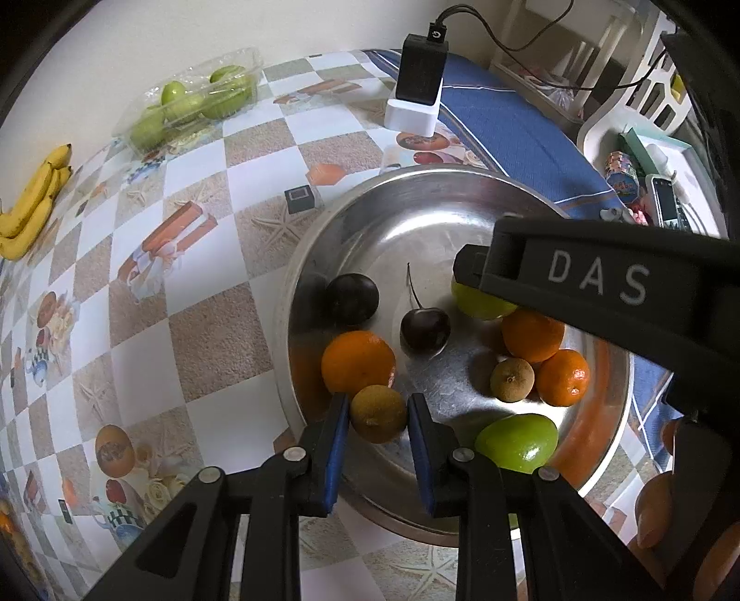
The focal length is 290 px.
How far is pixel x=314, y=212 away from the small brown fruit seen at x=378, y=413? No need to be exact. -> Straight-line distance, pixel x=314, y=212 to the small brown fruit seen at x=378, y=413: 15 cm.
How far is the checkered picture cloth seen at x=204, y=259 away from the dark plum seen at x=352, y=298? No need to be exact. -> Straight-line distance, the checkered picture cloth seen at x=204, y=259 to the dark plum seen at x=352, y=298: 12 cm.
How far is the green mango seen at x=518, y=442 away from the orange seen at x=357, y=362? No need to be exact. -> Straight-line distance, the green mango seen at x=518, y=442 to the orange seen at x=357, y=362: 9 cm.
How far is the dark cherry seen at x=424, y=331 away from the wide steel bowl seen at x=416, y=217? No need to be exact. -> Straight-line distance, the dark cherry seen at x=424, y=331 to the wide steel bowl seen at x=416, y=217: 8 cm.
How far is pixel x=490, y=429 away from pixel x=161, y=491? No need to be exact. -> Straight-line distance, pixel x=490, y=429 to pixel x=161, y=491: 21 cm.
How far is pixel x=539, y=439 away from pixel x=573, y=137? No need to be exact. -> Straight-line distance, pixel x=539, y=439 to pixel x=573, y=137: 45 cm.
